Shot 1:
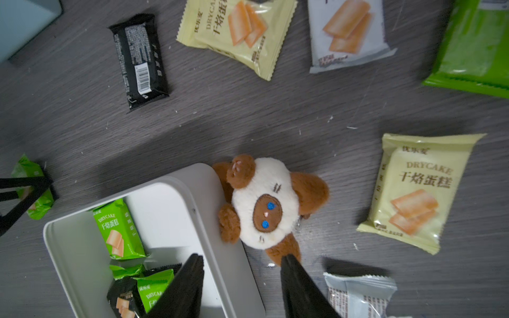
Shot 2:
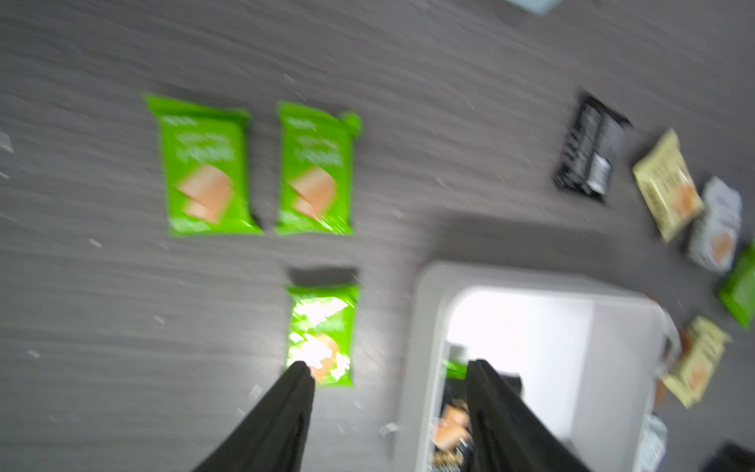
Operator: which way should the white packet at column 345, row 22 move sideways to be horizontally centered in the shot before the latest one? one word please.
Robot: left
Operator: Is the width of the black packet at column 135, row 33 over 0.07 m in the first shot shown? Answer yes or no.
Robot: no
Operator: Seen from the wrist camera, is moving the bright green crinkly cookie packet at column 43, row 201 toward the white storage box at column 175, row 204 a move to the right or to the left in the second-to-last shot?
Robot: right
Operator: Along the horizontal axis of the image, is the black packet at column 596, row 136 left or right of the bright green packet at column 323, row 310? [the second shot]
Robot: right
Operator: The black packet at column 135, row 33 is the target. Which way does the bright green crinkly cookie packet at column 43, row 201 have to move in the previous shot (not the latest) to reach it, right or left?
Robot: right
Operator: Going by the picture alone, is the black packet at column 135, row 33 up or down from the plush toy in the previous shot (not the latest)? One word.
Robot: up
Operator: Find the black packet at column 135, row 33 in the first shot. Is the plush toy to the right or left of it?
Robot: right
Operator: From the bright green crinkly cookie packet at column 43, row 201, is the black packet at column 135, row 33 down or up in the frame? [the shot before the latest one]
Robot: up
